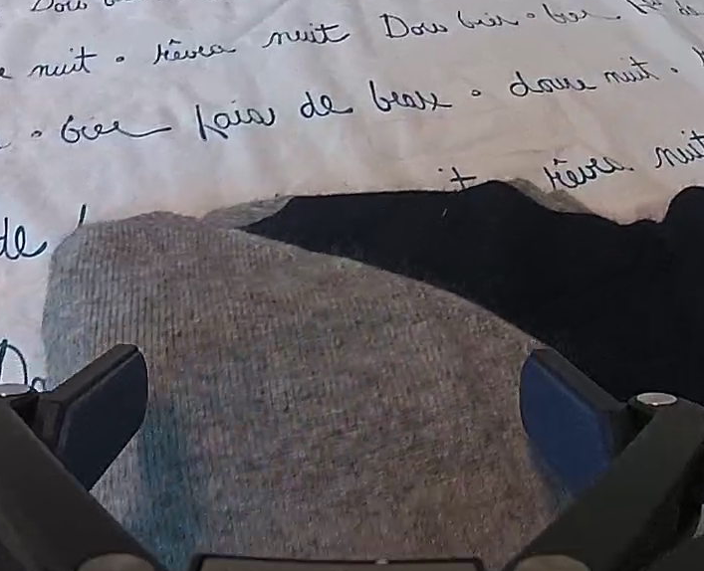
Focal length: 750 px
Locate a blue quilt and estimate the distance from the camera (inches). This photo doesn't show any blue quilt.
How far away from the viewer does the small grey knit garment seen at (307, 364) sit? Reply in plain English. That's 7.1 inches.
Any bed cover in view? yes
